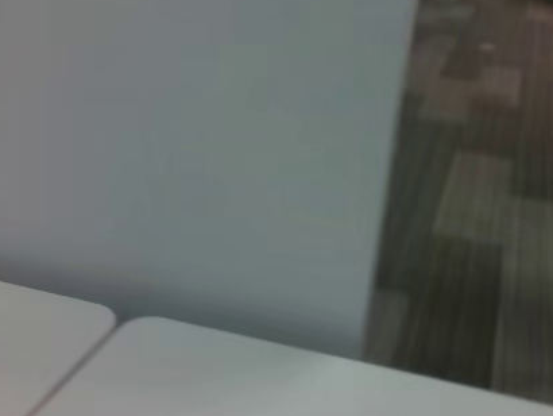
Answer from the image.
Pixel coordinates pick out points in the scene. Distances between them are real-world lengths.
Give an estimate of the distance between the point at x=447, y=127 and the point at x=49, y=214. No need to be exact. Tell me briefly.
approx 2374 mm
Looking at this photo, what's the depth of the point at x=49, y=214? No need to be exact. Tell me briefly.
It's 743 mm away.
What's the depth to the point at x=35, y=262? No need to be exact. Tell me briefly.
Roughly 767 mm from the viewpoint.
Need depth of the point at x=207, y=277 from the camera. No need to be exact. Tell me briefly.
I'd estimate 723 mm.
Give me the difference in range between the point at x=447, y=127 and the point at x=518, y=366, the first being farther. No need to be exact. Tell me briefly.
1344 mm.
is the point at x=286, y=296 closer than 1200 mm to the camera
yep
